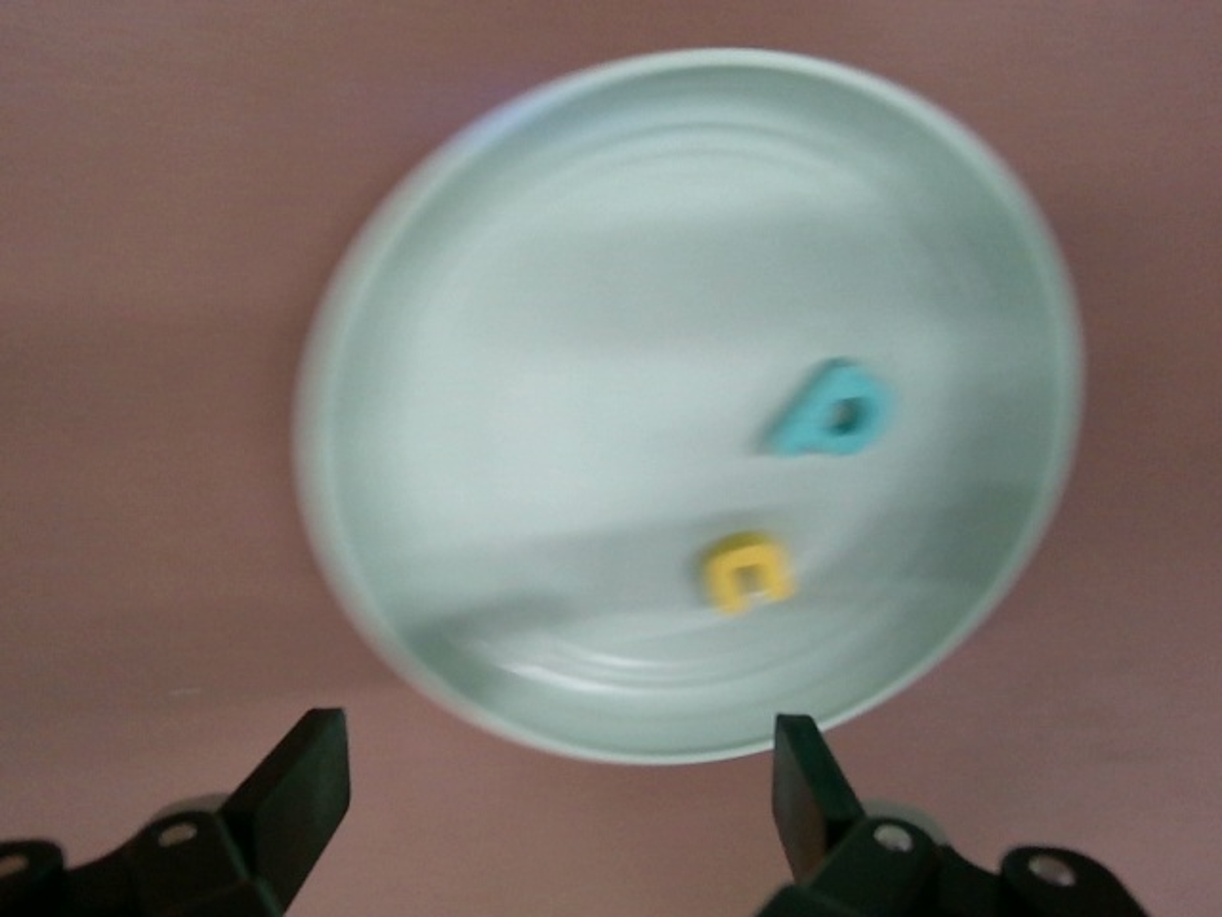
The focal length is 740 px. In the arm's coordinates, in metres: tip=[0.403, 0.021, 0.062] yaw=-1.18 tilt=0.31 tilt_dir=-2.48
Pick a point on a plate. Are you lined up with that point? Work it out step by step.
Plate: at (575, 335)
Going straight down, the gripper lands at: (558, 570)
Error right in the picture ≈ 0.007 m
Error up in the picture ≈ 0.073 m
Picture right, in the arm's axes = (cos(yaw), sin(yaw)) = (cos(-1.18), sin(-1.18)) = (0.381, -0.925)
Picture up, in the arm's axes = (-sin(yaw), cos(yaw)) = (0.925, 0.381)
Move = error right × picture right + error up × picture up = 0.007 × (0.381, -0.925) + 0.073 × (0.925, 0.381) = (0.070, 0.021) m
Target = tip + move = (0.403, 0.021) + (0.070, 0.021) = (0.473, 0.042) m
Length of the move = √(0.070² + 0.021²) = 0.073 m
Lined up (within 0.02 m)? 0.073 ≥ 0.02, so no
